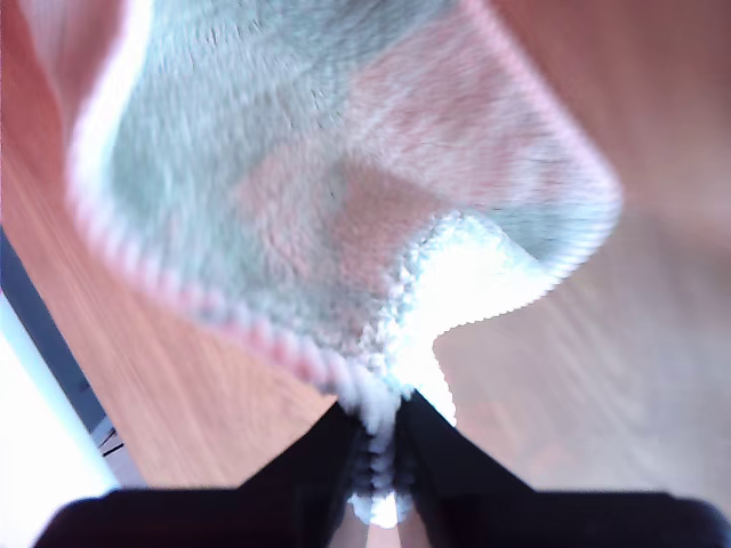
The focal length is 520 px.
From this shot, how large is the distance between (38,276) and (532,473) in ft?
1.01

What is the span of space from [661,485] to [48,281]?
14.92 inches

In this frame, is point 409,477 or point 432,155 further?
point 432,155

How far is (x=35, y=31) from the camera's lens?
265 millimetres

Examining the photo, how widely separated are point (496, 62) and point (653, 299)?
16.0 centimetres

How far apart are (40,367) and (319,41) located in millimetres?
245

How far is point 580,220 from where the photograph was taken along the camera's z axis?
0.29 m

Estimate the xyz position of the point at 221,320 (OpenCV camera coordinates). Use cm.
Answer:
(-8.5, 2.4, 28.9)

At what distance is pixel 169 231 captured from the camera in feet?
0.92

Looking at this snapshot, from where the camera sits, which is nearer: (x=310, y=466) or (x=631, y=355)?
(x=310, y=466)

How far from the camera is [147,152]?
0.27 metres

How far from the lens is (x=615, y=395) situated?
0.31 m

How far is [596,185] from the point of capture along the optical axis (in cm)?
28.6

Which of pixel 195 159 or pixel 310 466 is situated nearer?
pixel 310 466

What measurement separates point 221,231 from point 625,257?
22.5 cm

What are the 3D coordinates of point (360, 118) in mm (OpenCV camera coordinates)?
(-7, -83, 271)

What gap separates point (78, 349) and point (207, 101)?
15.8cm

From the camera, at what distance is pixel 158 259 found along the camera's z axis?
0.927 ft

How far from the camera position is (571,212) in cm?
28.7

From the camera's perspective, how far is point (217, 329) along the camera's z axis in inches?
11.52

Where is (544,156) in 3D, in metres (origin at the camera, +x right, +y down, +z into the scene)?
(0.092, -0.065, 0.280)
